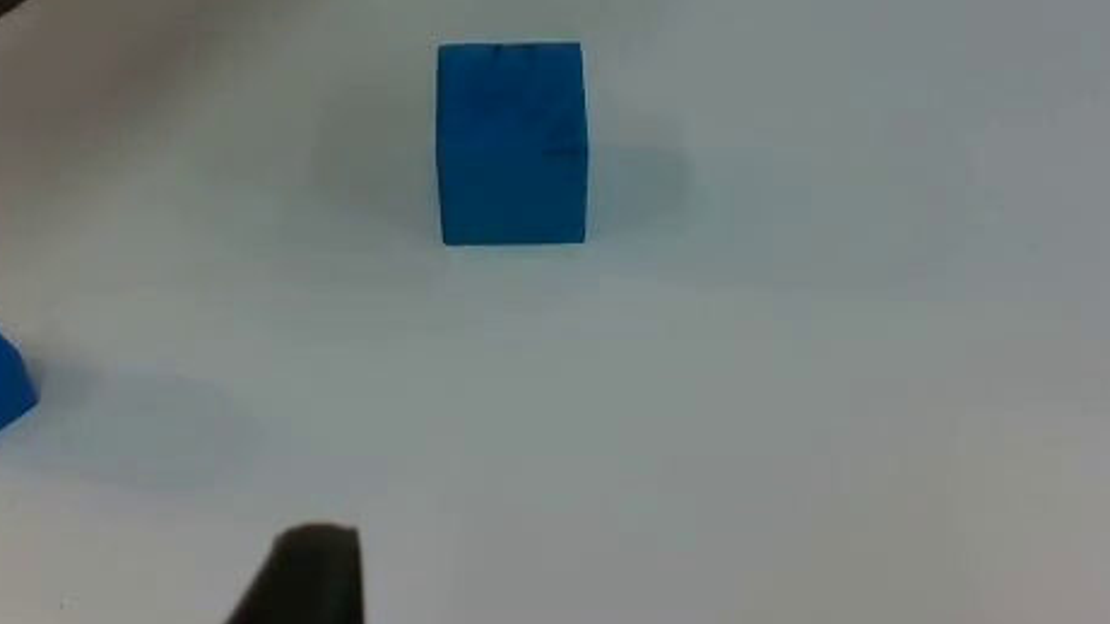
### Estimate the physical length of the large blue block at [511, 145] from the picture. In cm, please. Round it. Don't use digits.
Seven centimetres.

### To pick up the large blue block at [511, 145], how wide is it across, in cm? Round it. Don't use digits.
Five centimetres.

### How far from the camera would you say the large blue block at [511, 145] is, in cm? Round it. Don't use digits.
Forty-seven centimetres.

